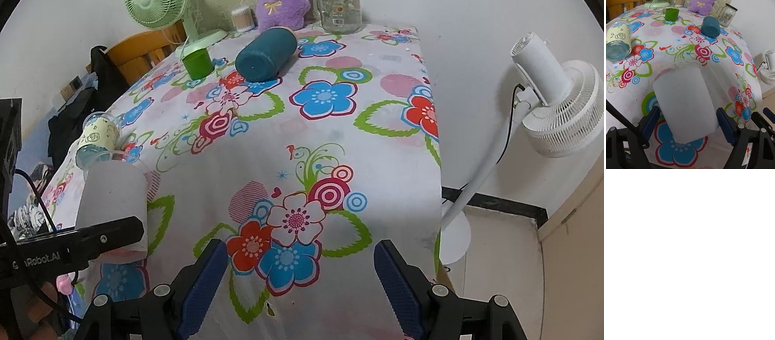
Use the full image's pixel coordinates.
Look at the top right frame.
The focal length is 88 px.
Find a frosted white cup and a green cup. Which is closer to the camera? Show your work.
Frosted white cup: at (685, 101), depth ≈ 9.1 cm
Green cup: at (672, 14), depth ≈ 23.8 cm
Depths: 9.1 < 23.8
Answer: frosted white cup
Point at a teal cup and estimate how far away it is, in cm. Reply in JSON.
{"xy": [710, 26], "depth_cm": 22.4}
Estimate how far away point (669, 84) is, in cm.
9.4
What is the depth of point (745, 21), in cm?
38.6
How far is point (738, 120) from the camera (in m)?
0.15
